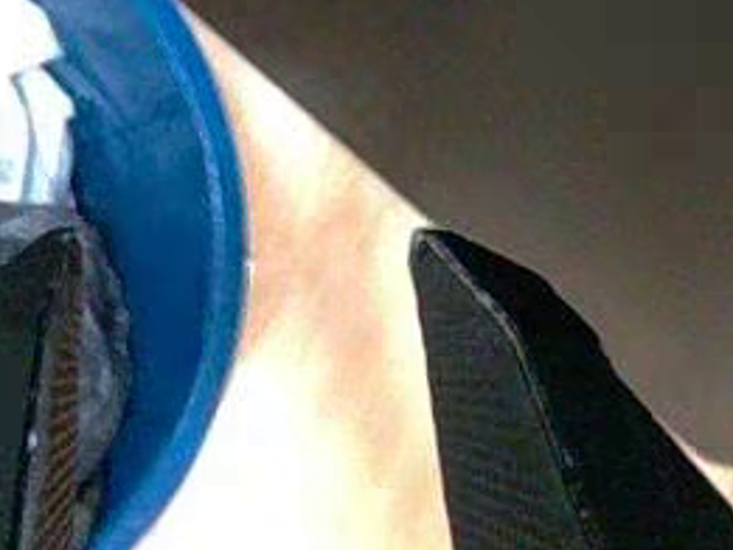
| the spot at pixel column 386, row 545 or the spot at pixel column 105, row 545 farther away | spot at pixel column 386, row 545 |
| the spot at pixel column 321, row 388 or the spot at pixel column 169, row 51 farther away | spot at pixel column 321, row 388 |
| the spot at pixel column 369, row 531 or the spot at pixel column 523, row 492 farther away | spot at pixel column 369, row 531 |
| lens-to-spot at pixel column 338, row 486 distance (centimetres) | 76.1 |
| Euclidean distance the spot at pixel column 169, row 51 to the spot at pixel column 369, row 531 (centimetres) | 43.2 |
| Euclidean distance the spot at pixel column 321, row 388 to the spot at pixel column 338, row 486 (centimetres) | 6.3 |
| range the spot at pixel column 386, row 545 to the spot at pixel column 523, row 492 (centimetres) | 70.7 |
